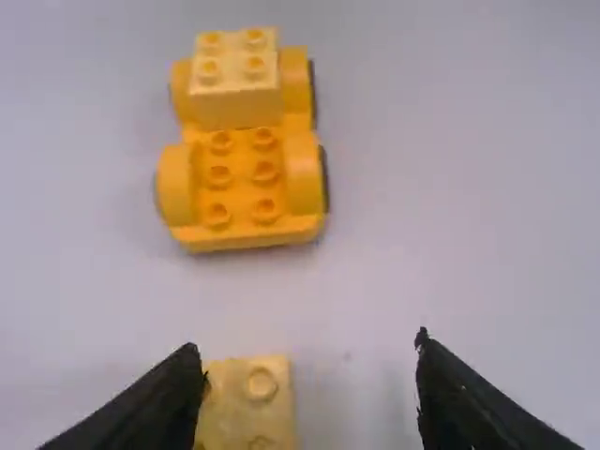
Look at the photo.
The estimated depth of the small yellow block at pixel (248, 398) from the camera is 10.2 cm.
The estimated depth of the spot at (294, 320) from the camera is 12.9 cm.
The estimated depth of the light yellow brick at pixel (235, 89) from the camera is 12.9 cm.
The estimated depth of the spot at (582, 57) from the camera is 18.4 cm.
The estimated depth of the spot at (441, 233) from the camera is 14.3 cm.
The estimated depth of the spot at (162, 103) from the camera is 18.2 cm.
